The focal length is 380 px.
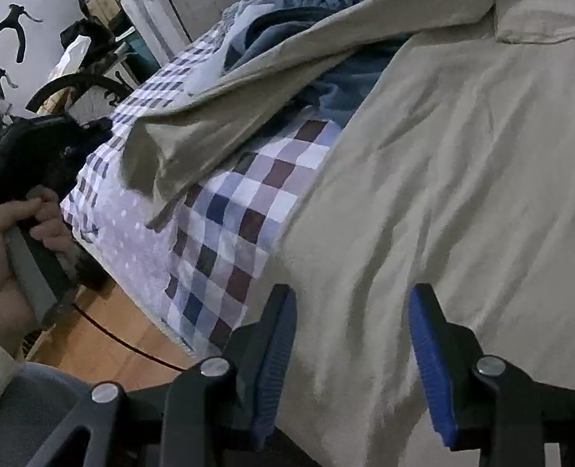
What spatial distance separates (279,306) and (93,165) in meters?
0.59

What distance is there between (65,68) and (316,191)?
1.55 metres

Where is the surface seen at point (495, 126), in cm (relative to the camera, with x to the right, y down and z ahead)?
(13.4, -6.8, 21.3)

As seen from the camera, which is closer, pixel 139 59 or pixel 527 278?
pixel 527 278

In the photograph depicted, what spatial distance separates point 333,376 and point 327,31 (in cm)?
27.0

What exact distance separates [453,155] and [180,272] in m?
0.27

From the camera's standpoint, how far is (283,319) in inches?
3.90

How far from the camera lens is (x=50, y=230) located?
27.4cm

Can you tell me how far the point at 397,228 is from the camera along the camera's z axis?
0.711ft

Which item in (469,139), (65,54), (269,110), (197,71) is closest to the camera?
(469,139)

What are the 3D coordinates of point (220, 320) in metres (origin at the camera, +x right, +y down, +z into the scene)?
(-0.057, 0.072, 0.309)

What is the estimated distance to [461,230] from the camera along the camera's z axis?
0.19 m

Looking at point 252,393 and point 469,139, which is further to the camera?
point 469,139

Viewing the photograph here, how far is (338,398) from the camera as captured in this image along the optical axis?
210mm

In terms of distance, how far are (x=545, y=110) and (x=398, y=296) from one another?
15.7 centimetres

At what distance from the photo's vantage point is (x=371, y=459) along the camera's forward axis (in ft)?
0.60

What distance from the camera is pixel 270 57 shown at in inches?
12.21

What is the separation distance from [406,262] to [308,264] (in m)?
0.07

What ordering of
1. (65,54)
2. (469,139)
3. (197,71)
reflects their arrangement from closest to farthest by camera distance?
1. (469,139)
2. (197,71)
3. (65,54)

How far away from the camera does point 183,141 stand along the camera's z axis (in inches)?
13.87

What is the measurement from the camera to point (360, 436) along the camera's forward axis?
193mm

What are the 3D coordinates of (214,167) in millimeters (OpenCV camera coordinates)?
(-72, -63, 361)

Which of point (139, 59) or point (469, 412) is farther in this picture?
point (139, 59)
